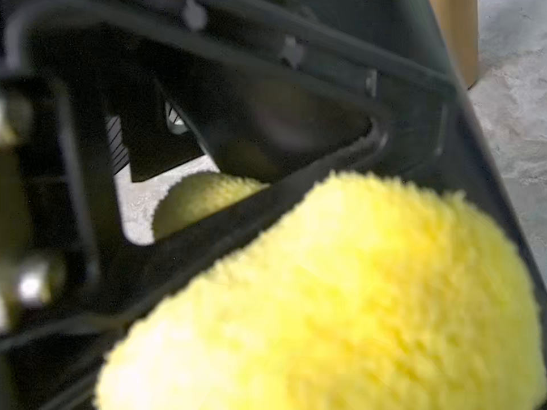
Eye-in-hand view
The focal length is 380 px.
What's the depth of the spot at (540,7) in this frame, in m? Leave out the unit.
Answer: 0.416
Estimate depth: the spot at (265,226). Give it in m. Leave out the unit.
Answer: 0.062
Distance, the spot at (540,7) to the spot at (469,21), in m? Leave out the unit.
Answer: 0.163
From the camera, how far is the spot at (469,21), in m? Leave out the unit.
Answer: 0.339
Which has more distance from the camera: the spot at (363,193) or the spot at (545,41)?
Answer: spot at (545,41)
The spot at (351,23) is how far from the camera, in m? Leave out the unit.
Answer: 0.066
Guess how far the spot at (358,56) is from the lens. Give it in m. Leave out the unit.
Answer: 0.060
